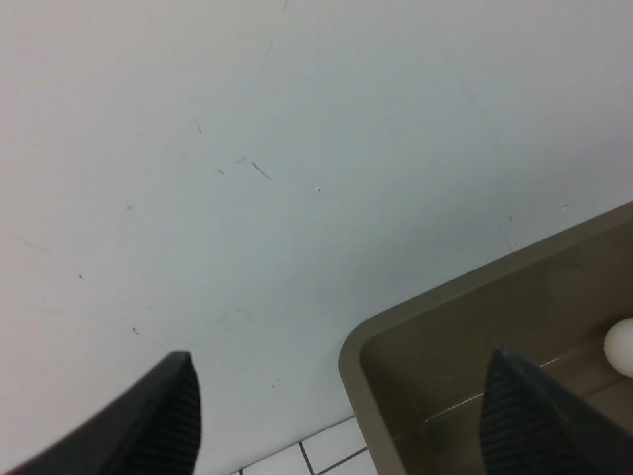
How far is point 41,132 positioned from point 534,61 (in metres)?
0.22

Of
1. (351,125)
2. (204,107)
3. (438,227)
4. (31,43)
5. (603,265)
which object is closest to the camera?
(31,43)

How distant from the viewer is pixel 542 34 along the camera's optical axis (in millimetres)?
280

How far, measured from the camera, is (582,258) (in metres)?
0.37

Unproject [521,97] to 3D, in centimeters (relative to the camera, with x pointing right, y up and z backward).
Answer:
(10.2, 7.0, -29.7)

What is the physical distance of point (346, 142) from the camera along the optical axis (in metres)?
0.28

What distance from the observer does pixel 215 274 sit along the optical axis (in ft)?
0.97

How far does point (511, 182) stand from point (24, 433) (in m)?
0.29

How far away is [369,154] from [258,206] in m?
0.06

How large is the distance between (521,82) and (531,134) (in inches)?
1.36

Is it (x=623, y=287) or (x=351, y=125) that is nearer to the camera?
(x=351, y=125)

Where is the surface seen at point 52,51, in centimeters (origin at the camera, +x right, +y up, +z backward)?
(-9.2, 6.4, -21.1)

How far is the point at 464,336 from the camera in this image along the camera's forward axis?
1.189ft

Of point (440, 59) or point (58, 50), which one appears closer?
point (58, 50)

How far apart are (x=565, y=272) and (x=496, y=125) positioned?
0.12 metres

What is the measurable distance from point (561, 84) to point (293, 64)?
0.480 feet

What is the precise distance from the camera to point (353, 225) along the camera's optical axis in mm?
307

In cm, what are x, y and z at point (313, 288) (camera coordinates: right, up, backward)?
(-0.2, -2.8, -32.4)

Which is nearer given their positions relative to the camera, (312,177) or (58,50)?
(58,50)

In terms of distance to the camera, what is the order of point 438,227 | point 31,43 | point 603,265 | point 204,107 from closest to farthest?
point 31,43 < point 204,107 < point 438,227 < point 603,265

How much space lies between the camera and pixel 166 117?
0.783ft

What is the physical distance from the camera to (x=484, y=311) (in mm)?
360

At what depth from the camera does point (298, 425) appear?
0.40 metres
